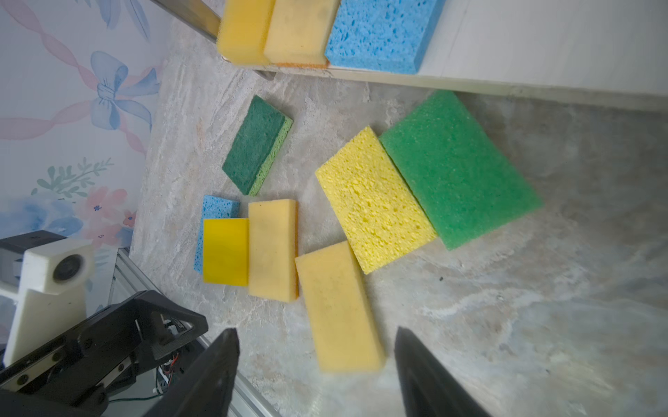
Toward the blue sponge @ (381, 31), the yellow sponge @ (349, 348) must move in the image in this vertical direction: up.
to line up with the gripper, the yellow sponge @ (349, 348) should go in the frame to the left.
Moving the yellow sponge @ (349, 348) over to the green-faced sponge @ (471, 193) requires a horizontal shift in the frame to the right.
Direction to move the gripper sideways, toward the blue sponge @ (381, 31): right.
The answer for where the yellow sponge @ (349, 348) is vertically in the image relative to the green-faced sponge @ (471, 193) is down.
